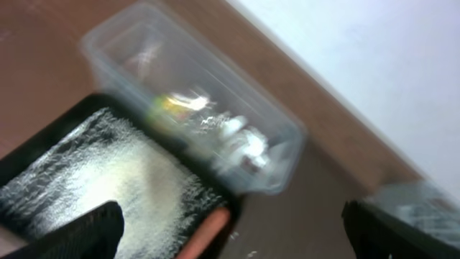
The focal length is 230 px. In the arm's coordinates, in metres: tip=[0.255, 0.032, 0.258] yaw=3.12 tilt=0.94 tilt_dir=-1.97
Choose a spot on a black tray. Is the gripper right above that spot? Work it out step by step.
Black tray: pixel (15, 162)
Where the gripper would land: (141, 221)
Offset right in the picture ≈ -0.147 m
Offset up in the picture ≈ 0.059 m
Picture right, in the arm's axes = (cos(yaw), sin(yaw)) = (cos(3.12), sin(3.12)) = (-1.000, 0.022)
Picture up, in the arm's axes = (-sin(yaw), cos(yaw)) = (-0.022, -1.000)
Move = offset right × picture right + offset up × picture up = -0.147 × (-1.000, 0.022) + 0.059 × (-0.022, -1.000) = (0.146, -0.062) m
Goal = tip + move = (0.255, 0.032) + (0.146, -0.062) = (0.401, -0.030) m
Distance to move = √(0.146² + (-0.062)²) = 0.159 m
Lined up (within 0.02 m)? 0.159 ≥ 0.02, so no
